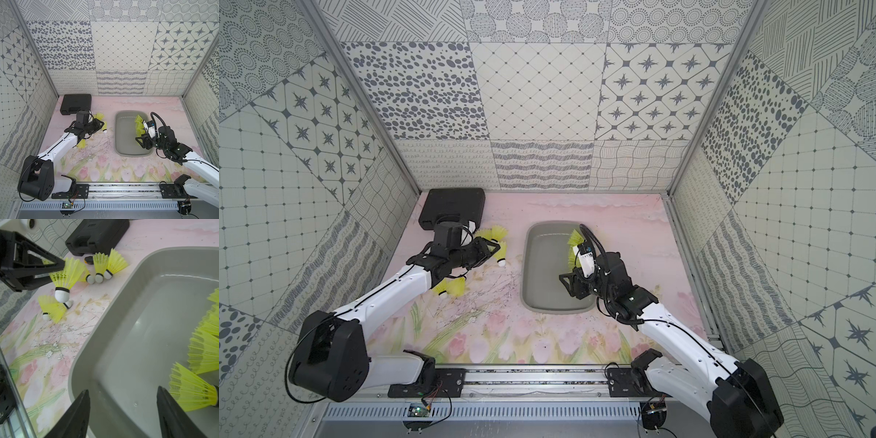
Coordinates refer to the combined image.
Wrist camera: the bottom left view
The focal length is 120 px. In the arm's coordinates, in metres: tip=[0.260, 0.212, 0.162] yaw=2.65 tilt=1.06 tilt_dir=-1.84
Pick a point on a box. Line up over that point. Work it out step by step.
Box: pixel (138, 342)
Spot straight below the gripper: (152, 402)
Gap right in the picture ≈ -0.017 m
Gap up in the picture ≈ 0.106 m
Picture right, in the arm's axes = (cos(yaw), sin(yaw)) = (cos(2.65), sin(2.65)) = (-0.882, 0.472)
Picture up, in the arm's axes = (-sin(yaw), cos(yaw)) = (-0.472, -0.882)
Move = gap right · picture right + gap up · picture up = -0.017 · (-0.882, 0.472) + 0.106 · (-0.472, -0.882) = (-0.035, -0.102) m
Target = tip + move = (0.260, 0.212) + (-0.035, -0.102) = (0.225, 0.110) m
Distance to move = √((-0.035)² + (-0.102)²) = 0.108 m
Lined up before moving (within 0.02 m)? 0.108 ≥ 0.02, so no
